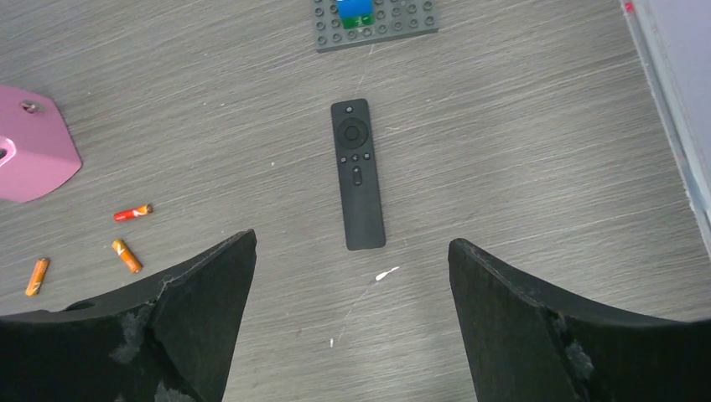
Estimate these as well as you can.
- Between the spot at 578,359 and the black remote located at 352,241, what's the distance? Answer in centimetres. No need to be exact. Number only.
= 30
- Let me know the depth of the spot at 293,198. Answer in centimetres. No need to be exact. Number only.
= 38
- whats closer to the camera the spot at 646,223 or the spot at 184,251
= spot at 646,223
- Work out whether the black remote located at 352,241 or the spot at 469,314 is the more distant one.
= black remote located at 352,241
- Say which is more distant from the camera: the spot at 578,359 or the spot at 625,248.
= spot at 625,248
- Looking at this photo, what's the depth of the spot at 276,276? Answer in centimetres. No need to be exact. Number only.
= 38
